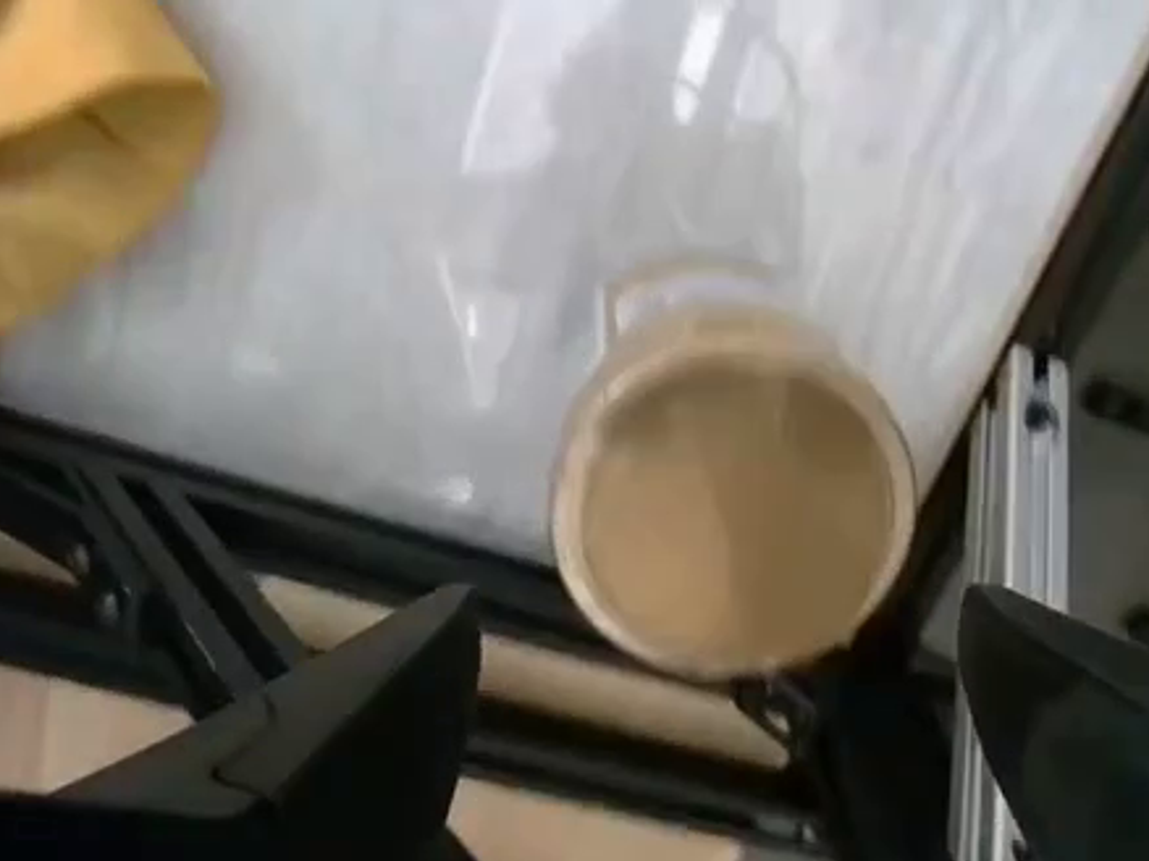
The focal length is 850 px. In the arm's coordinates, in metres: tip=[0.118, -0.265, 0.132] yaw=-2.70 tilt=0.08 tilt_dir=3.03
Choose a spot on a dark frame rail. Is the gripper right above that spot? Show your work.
Dark frame rail: at (203, 528)
Spot straight below the gripper: (701, 526)
Offset right in the picture ≈ -0.117 m
Offset up in the picture ≈ -0.033 m
Picture right, in the arm's axes = (cos(yaw), sin(yaw)) = (cos(-2.70), sin(-2.70)) = (-0.904, -0.427)
Picture up, in the arm's axes = (-sin(yaw), cos(yaw)) = (0.427, -0.904)
Move = offset right · picture right + offset up · picture up = -0.117 · (-0.904, -0.427) + (-0.033) · (0.427, -0.904) = (0.092, 0.080) m
New position = tip + move = (0.118, -0.265) + (0.092, 0.080) = (0.210, -0.185) m
Distance to move = √(0.092² + 0.080²) = 0.122 m
Lined up (within 0.02 m)? 0.122 ≥ 0.02, so no
